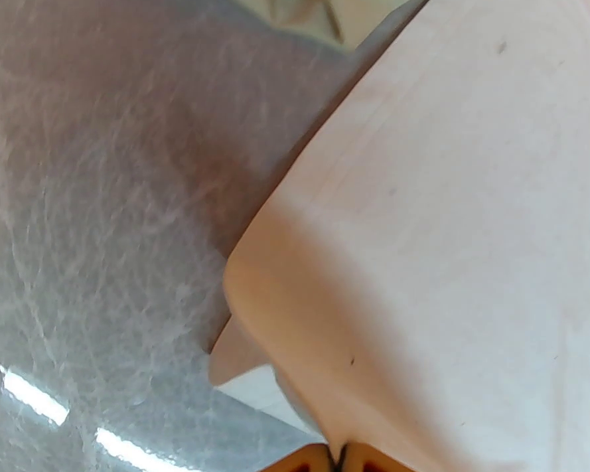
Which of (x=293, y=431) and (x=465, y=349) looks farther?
(x=465, y=349)

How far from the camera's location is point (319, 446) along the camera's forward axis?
8.5 cm

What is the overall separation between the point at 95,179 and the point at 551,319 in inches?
10.46

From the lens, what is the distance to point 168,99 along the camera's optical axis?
15.8 centimetres

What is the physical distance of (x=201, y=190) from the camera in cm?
16.6

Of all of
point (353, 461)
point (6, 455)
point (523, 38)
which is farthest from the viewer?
point (523, 38)

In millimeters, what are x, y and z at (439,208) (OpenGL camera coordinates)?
(69, 13, -205)

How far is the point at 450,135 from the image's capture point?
0.673 ft

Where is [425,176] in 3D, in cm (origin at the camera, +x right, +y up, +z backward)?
(6.1, 2.8, -20.1)

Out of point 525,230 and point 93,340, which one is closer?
point 93,340

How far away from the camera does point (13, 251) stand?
141 millimetres

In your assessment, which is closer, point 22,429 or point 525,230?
point 22,429

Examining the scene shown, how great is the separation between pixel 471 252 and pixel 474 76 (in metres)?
0.093

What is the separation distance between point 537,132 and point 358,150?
4.98 inches

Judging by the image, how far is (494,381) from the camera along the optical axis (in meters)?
0.230

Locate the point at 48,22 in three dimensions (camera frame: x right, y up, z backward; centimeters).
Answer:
(-9.8, 8.2, -13.7)

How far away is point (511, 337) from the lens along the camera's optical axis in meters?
0.232

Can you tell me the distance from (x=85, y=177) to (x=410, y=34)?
0.522 ft

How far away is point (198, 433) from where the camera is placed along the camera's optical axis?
17.1cm

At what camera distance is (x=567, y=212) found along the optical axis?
0.805 feet

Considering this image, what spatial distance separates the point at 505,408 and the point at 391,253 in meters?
0.137

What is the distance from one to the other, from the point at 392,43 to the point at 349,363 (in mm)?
148

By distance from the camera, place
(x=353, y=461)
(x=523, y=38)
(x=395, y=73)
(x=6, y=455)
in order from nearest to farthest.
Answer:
1. (x=353, y=461)
2. (x=6, y=455)
3. (x=395, y=73)
4. (x=523, y=38)
